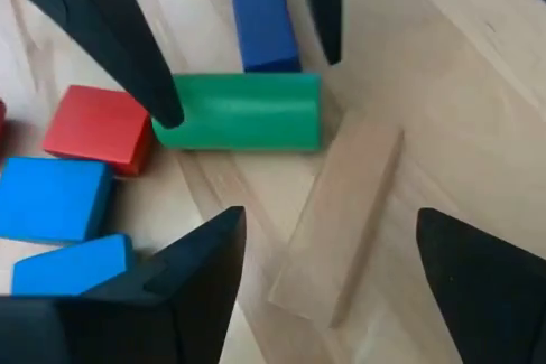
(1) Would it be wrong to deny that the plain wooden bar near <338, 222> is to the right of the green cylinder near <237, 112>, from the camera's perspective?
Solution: yes
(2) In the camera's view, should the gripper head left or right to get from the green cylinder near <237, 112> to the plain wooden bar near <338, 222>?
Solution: right
